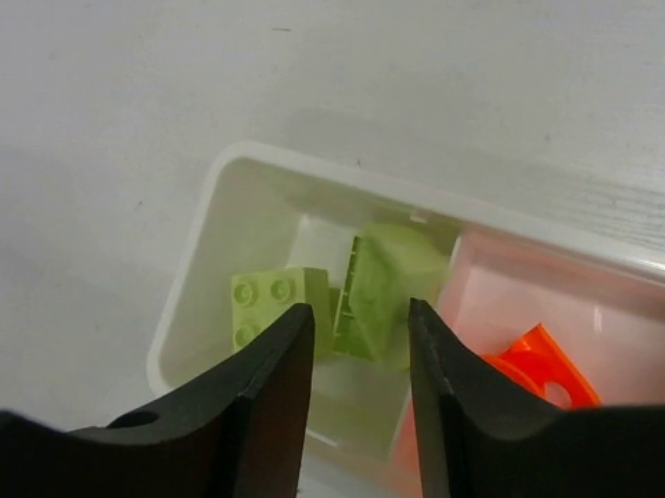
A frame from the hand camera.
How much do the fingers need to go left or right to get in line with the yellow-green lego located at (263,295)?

1.4 inches left.

